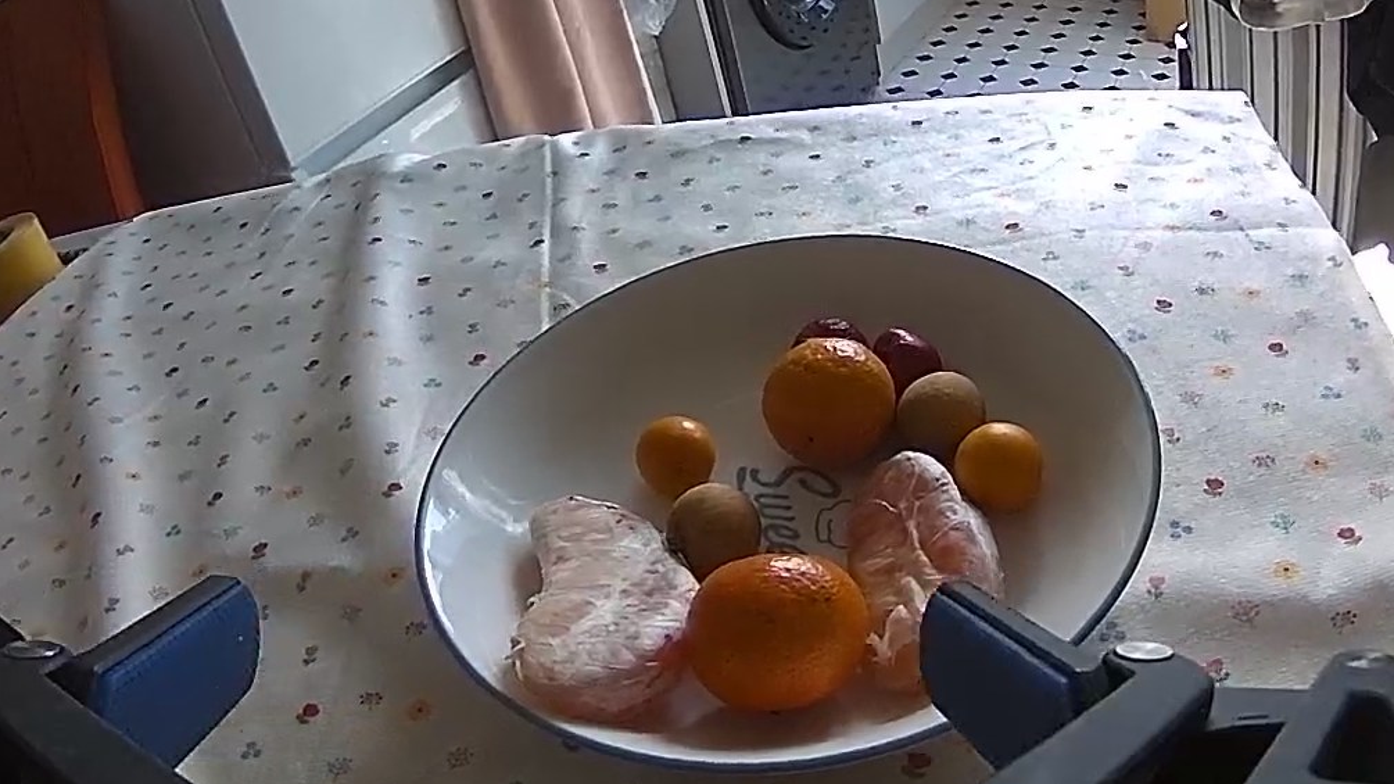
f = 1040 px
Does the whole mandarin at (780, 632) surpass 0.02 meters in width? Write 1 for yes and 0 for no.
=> 1
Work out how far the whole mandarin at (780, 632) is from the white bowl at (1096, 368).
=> It comes to 0.125 meters.
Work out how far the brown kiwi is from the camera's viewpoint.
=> Somewhere near 0.276 meters.
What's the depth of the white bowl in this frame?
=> It's 0.269 meters away.
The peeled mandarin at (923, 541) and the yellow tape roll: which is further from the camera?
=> The yellow tape roll is deeper.
